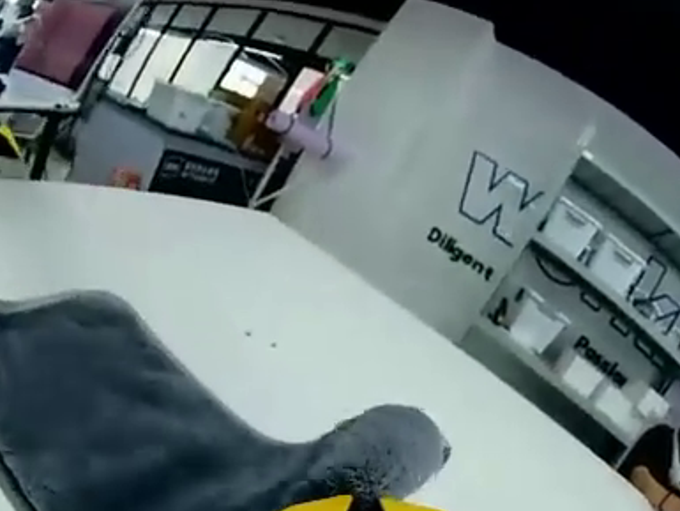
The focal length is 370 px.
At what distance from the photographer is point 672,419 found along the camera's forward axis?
1.422 metres

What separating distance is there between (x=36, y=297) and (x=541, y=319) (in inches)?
85.45

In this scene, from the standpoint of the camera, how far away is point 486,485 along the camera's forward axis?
1.236 feet

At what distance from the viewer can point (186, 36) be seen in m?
4.486

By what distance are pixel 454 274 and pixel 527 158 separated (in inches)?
39.50

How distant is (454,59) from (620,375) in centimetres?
258.5

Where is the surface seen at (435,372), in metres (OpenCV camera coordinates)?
(0.177, 0.213, 0.652)

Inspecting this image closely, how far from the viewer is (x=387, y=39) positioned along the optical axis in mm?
2593

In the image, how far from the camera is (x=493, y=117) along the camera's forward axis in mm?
2428

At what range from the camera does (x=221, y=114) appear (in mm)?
2465

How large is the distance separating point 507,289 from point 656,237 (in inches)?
44.84

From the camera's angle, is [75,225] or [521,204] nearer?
[75,225]

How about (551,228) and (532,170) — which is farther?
(532,170)

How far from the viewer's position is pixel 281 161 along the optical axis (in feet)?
8.532

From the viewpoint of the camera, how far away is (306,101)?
7.751 feet

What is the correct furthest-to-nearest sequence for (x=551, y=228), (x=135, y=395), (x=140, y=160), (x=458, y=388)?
(x=140, y=160)
(x=551, y=228)
(x=458, y=388)
(x=135, y=395)

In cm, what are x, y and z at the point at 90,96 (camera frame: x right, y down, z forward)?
(-241.3, -170.0, 285.1)

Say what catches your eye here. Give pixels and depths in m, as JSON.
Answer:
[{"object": "towel", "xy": [142, 453], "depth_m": 0.191}]
